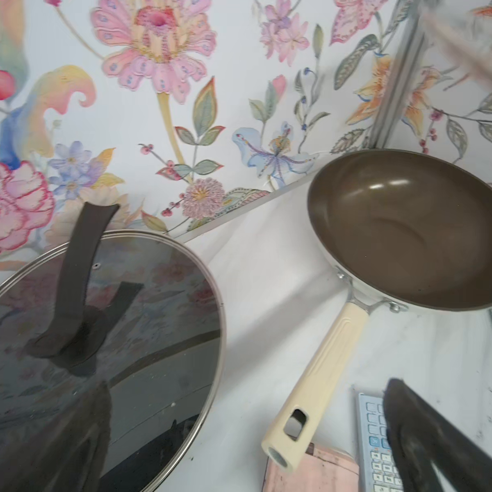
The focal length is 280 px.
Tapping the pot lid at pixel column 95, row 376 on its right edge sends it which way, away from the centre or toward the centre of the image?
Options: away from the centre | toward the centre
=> away from the centre
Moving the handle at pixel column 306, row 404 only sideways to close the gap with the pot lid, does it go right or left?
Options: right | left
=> left
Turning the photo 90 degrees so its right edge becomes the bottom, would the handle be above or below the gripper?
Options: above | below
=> below
